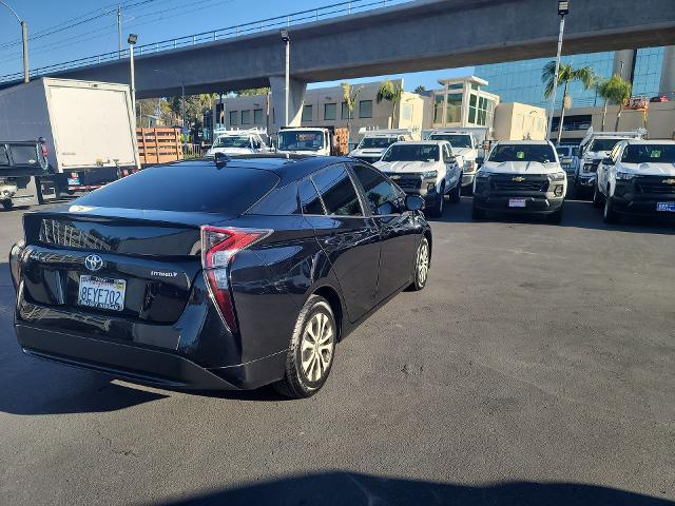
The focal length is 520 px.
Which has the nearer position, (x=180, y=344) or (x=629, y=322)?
(x=180, y=344)

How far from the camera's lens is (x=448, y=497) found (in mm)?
2613

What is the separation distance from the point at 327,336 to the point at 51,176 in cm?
1310

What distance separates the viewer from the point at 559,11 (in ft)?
65.9

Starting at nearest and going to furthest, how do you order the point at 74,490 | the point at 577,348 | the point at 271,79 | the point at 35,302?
the point at 74,490
the point at 35,302
the point at 577,348
the point at 271,79

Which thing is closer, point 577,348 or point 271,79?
point 577,348

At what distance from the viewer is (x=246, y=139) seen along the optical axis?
22.1m

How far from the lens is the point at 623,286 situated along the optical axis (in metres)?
6.58

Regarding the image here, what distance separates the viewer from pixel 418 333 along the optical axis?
4852 millimetres

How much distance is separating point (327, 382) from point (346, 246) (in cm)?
103

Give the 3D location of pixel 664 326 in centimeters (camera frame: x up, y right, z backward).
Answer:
(-72, 320, -508)

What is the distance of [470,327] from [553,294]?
1.73 meters

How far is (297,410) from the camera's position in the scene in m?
3.44

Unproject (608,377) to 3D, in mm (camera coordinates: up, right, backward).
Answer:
(-946, 2048, -3938)

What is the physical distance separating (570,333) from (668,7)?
22.2 meters

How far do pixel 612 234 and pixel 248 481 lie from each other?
32.1ft

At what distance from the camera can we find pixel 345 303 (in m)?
3.95

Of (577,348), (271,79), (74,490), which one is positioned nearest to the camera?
(74,490)

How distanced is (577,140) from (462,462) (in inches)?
2841

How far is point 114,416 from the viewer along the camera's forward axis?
337cm

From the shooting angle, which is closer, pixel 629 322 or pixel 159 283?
pixel 159 283

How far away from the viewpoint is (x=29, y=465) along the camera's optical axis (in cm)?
286

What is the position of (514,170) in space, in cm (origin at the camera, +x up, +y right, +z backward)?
(183, 390, -1148)
